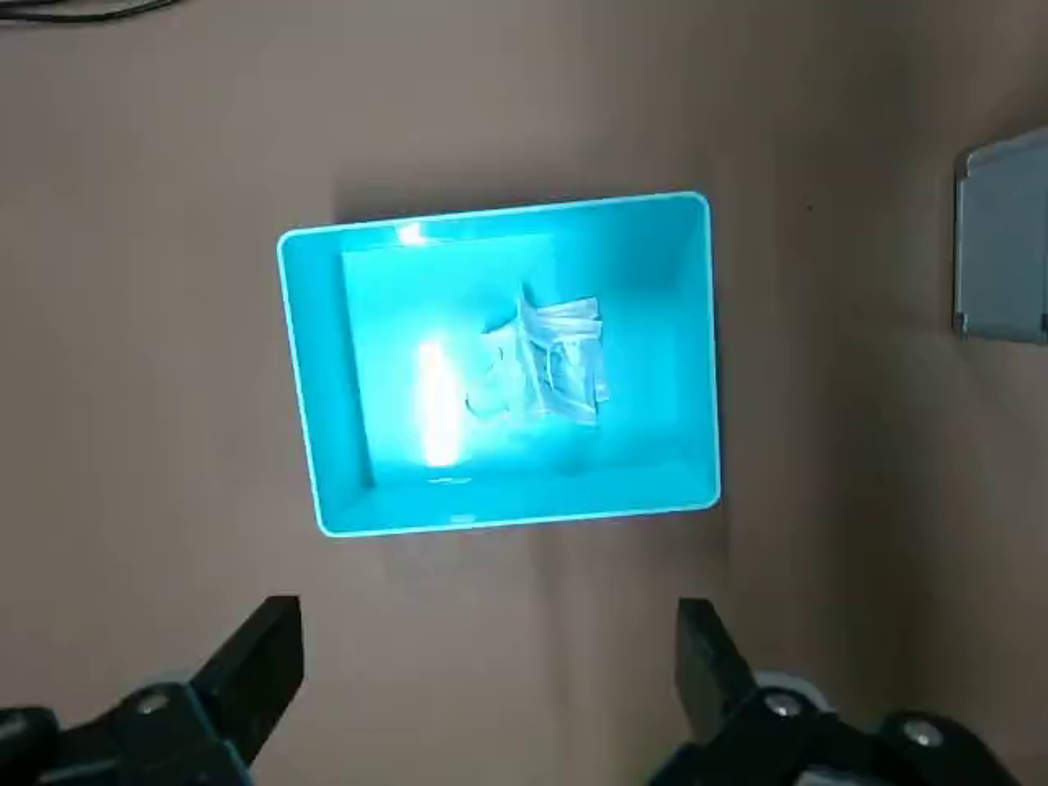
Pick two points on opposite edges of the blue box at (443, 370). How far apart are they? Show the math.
Physical size ≈ 32.9 cm
Endpoints: (297, 383), (714, 348)
Size in the image = sqrt((714 - 297)^2 + (383 - 348)^2) = 418 px
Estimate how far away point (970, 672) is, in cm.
62.3
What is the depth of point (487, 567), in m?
0.618
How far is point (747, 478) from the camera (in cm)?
59.8
